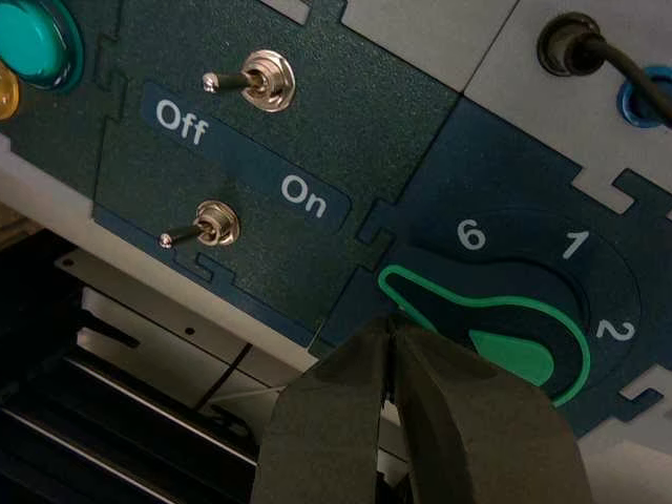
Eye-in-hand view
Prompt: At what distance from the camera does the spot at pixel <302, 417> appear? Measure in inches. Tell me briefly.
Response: The spot at pixel <302, 417> appears at a camera distance of 2.9 in.

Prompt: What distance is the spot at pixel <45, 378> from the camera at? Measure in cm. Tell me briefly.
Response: The spot at pixel <45, 378> is at a depth of 34.2 cm.

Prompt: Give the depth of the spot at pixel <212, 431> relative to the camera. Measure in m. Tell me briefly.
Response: The camera is separated from the spot at pixel <212, 431> by 0.364 m.

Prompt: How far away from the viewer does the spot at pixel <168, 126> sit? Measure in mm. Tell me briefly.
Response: The z-distance from the camera to the spot at pixel <168, 126> is 148 mm.

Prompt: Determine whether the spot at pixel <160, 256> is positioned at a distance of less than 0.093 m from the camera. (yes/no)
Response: no

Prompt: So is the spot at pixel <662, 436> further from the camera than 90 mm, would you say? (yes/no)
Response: yes

